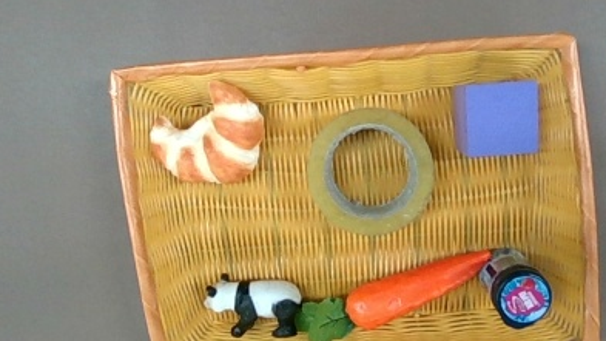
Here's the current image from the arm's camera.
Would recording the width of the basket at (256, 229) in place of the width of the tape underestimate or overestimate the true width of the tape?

Overestimate.

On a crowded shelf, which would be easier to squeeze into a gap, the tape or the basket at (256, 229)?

The tape.

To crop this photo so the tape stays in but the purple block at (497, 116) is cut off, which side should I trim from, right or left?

Right.

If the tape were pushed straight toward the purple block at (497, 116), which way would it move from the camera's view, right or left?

Right.

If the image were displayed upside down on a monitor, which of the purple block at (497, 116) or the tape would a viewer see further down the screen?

The purple block.

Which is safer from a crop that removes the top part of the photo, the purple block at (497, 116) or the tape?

The tape.

